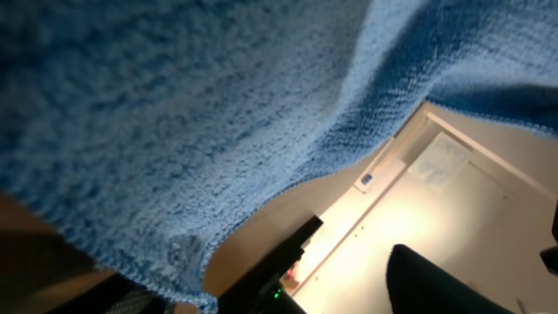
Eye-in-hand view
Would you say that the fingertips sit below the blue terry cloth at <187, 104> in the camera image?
Yes.
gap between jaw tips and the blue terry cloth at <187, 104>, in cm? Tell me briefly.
Around 6.2 cm, I'd say.
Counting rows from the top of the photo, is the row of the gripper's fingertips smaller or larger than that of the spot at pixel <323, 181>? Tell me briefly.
The row number is larger for the gripper's fingertips.
